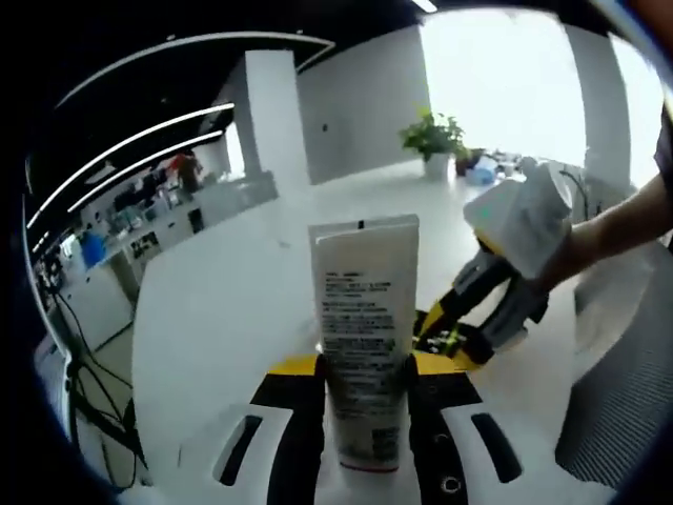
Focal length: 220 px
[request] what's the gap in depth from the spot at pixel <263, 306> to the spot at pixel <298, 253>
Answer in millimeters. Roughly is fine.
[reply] 148 mm
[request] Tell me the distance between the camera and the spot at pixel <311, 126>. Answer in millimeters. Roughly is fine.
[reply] 2930 mm
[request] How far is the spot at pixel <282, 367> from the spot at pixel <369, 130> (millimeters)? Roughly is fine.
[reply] 2958 mm
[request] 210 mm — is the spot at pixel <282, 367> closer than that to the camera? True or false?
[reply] true
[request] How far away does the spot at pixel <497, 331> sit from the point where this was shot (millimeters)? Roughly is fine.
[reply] 150 mm
